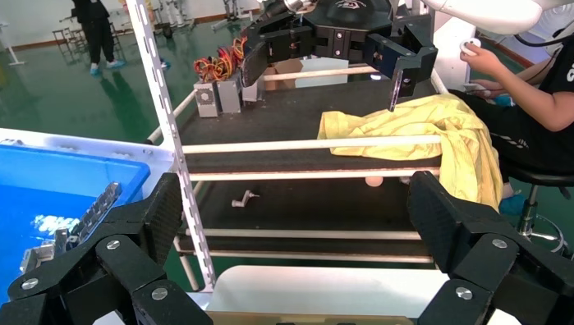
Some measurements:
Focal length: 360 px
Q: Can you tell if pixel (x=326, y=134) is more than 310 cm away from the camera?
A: no
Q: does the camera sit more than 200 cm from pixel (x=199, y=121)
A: no
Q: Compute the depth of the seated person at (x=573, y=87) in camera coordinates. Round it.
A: around 102 cm
